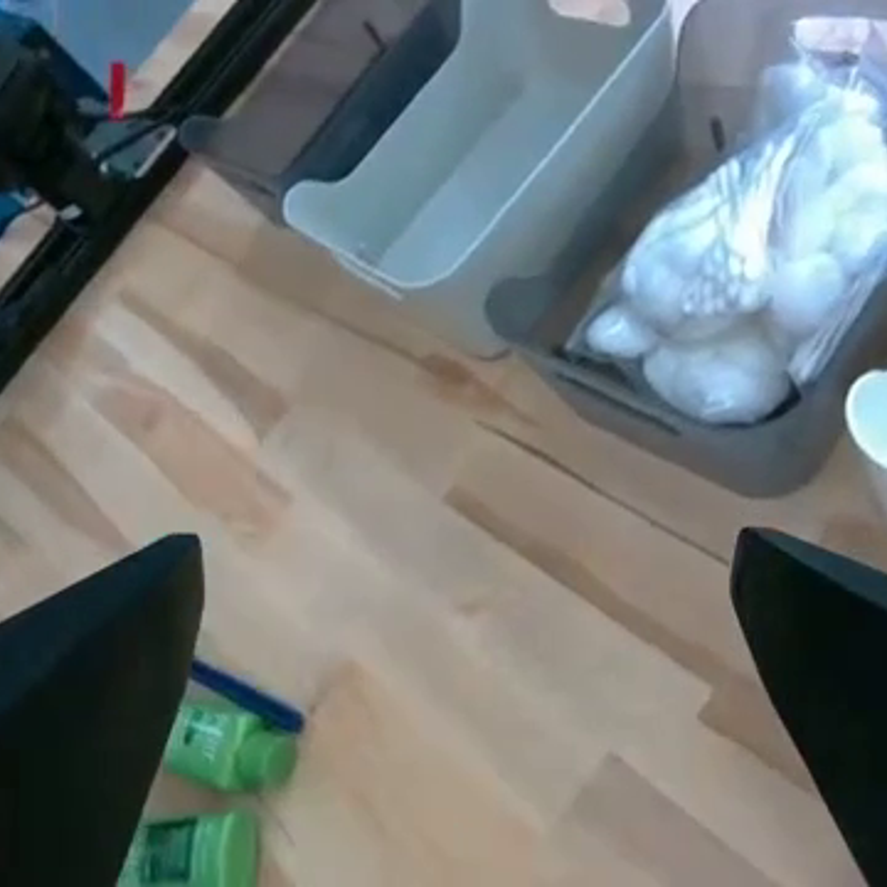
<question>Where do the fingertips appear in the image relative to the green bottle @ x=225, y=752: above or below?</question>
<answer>above</answer>
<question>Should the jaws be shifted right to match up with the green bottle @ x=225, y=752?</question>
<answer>no</answer>
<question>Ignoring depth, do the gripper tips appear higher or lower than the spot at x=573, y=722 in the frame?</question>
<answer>higher</answer>
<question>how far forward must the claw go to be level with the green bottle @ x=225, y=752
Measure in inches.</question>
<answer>approx. 7.9 inches</answer>
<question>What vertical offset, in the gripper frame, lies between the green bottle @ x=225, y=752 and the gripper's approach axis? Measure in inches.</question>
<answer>down: 8.3 inches</answer>
